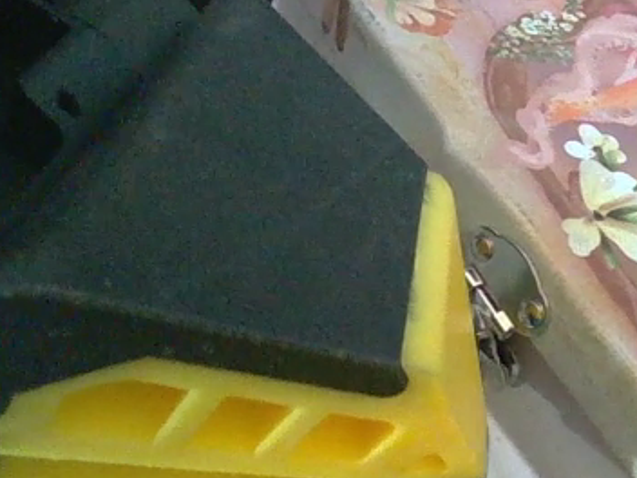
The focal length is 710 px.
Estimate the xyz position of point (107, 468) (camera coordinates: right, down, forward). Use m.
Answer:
(-0.026, 0.029, 0.091)

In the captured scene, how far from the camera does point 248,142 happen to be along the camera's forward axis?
73 millimetres

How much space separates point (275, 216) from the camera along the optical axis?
2.70 inches

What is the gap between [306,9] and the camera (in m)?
0.17

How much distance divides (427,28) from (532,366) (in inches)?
2.96

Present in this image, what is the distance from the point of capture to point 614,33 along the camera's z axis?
0.16 metres

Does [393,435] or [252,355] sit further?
[393,435]

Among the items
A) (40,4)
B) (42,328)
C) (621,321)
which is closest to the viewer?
(42,328)

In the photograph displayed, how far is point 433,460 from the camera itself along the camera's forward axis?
89 millimetres

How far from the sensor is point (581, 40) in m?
0.16

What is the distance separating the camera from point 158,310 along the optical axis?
0.06m

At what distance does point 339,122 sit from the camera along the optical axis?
0.284 feet

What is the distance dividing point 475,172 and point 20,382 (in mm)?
88

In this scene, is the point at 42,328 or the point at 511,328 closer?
the point at 42,328

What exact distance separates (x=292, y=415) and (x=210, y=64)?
38 mm

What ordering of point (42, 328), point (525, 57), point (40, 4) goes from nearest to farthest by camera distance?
1. point (42, 328)
2. point (40, 4)
3. point (525, 57)

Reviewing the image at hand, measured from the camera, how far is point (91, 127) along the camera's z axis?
0.07 meters

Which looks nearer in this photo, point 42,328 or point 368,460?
point 42,328

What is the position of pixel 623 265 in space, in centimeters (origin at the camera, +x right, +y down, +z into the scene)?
(5.2, 0.4, 11.5)

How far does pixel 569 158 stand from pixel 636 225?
19mm

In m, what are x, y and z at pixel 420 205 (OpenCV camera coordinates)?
(0.013, -0.004, 0.086)

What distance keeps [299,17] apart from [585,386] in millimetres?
110

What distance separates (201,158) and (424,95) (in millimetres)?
79
